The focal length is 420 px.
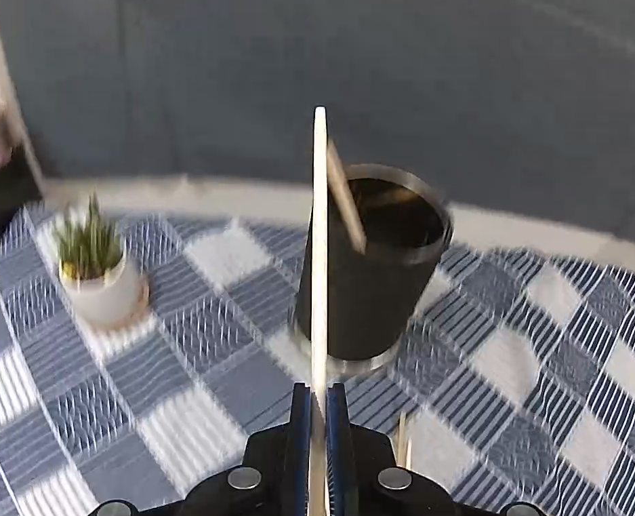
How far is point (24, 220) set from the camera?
466mm

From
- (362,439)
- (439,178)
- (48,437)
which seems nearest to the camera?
(362,439)

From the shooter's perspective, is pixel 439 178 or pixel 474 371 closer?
pixel 474 371

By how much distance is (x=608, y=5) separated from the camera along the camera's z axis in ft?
1.015

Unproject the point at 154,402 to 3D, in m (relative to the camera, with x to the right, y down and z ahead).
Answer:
(-0.149, 0.129, 0.341)

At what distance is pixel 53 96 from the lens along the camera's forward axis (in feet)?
1.402

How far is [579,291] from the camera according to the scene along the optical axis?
1.601 feet

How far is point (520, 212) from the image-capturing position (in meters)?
0.558

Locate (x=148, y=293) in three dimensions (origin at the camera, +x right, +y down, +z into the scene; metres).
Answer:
(-0.177, 0.035, 0.409)

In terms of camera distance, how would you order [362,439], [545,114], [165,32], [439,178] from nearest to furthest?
[362,439]
[165,32]
[545,114]
[439,178]

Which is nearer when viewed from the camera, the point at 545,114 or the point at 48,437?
the point at 48,437

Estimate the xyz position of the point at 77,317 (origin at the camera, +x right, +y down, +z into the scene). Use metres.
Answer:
(-0.254, 0.058, 0.385)

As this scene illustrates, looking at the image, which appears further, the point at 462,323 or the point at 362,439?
the point at 462,323

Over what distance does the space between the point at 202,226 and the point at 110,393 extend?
8.87 inches

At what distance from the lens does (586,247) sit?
0.590 m

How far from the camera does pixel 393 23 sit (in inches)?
14.60

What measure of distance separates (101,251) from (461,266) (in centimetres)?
40.2

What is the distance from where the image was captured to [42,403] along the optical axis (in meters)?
0.318

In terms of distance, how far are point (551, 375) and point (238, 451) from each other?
1.139ft

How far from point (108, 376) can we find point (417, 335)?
31.5 cm

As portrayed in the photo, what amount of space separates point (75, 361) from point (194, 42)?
0.351 m

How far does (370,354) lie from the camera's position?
0.370 m

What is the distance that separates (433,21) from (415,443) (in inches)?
16.21
